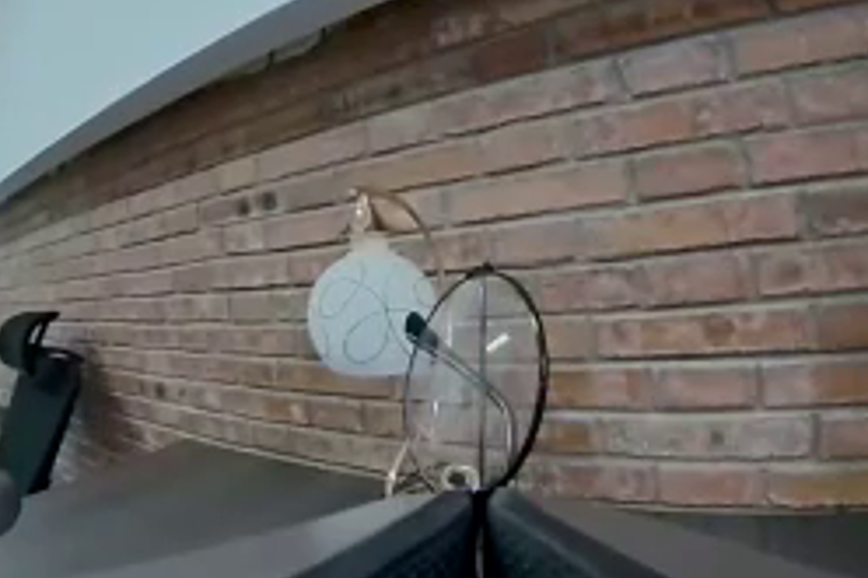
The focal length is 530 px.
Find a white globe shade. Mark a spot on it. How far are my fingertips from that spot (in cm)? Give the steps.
Where the fingertips would meet: at (458, 501), depth ≈ 10.7 cm
White globe shade: at (365, 296), depth ≈ 48.0 cm
Ahead = object depth - fingertip depth = 48.0 - 10.7 = 37.3 cm
Right of the fingertips ≈ -10.9 cm
Down from the fingertips ≈ -1.3 cm
Distance = √(ahead² + right² + down²) = √(37.3² + (-10.9)² + (-1.3)²) = 38.9 cm
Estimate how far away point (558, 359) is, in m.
0.631
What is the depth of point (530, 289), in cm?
64.0
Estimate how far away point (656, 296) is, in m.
0.572
